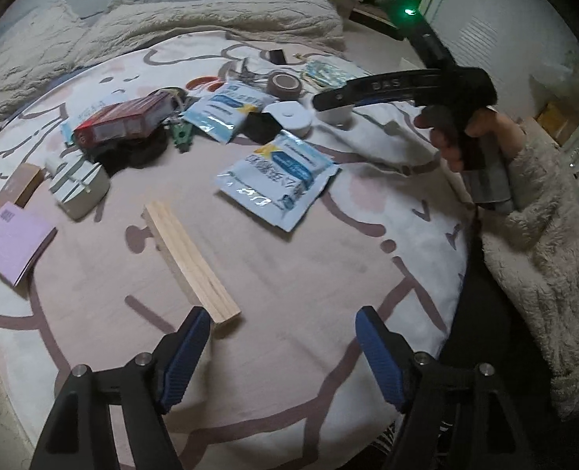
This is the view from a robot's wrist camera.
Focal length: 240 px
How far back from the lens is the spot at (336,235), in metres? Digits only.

0.18

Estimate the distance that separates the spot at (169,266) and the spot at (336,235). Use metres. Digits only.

0.12

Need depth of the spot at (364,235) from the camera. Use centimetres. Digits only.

18

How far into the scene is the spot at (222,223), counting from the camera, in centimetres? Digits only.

16

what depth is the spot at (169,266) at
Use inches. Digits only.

6

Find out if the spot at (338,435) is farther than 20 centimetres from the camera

no

